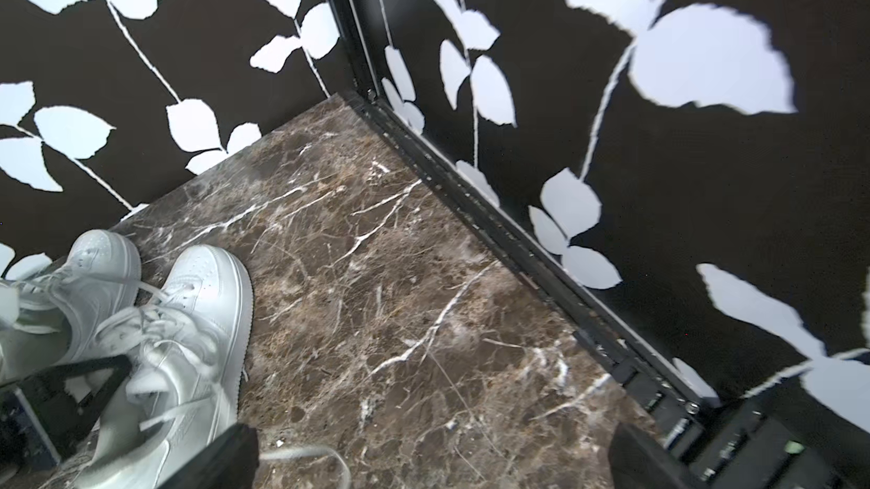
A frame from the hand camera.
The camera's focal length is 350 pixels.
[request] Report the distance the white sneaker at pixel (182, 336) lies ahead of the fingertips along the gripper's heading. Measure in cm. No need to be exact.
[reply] 22
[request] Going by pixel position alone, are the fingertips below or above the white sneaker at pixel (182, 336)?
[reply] below
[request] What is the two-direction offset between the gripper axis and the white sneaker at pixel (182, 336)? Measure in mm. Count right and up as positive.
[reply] -264, -167
